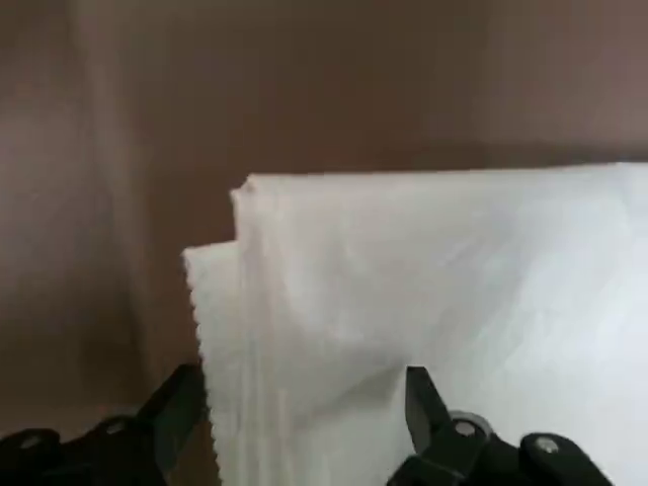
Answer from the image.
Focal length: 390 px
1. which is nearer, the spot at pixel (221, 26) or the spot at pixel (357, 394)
The spot at pixel (221, 26).
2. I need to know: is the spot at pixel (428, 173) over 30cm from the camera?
No.
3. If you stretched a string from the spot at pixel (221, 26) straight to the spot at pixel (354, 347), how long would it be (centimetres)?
Around 12.0cm.
